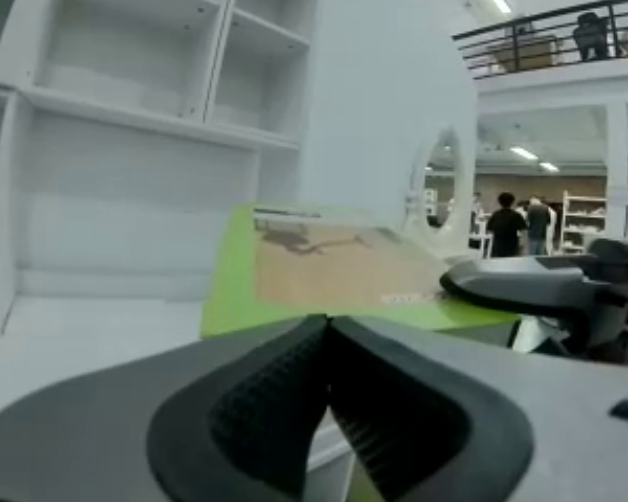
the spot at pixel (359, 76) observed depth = 47 inches
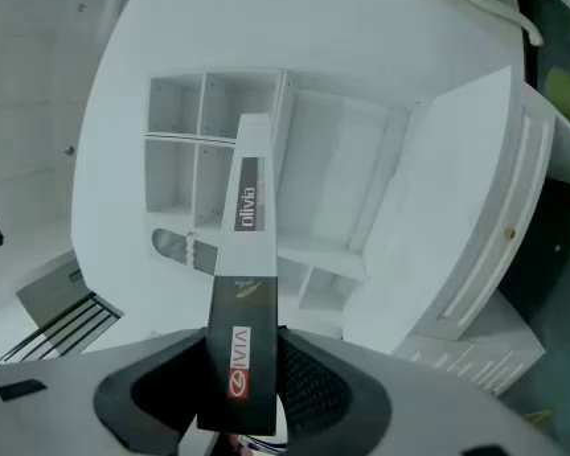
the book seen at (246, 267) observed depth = 4 inches
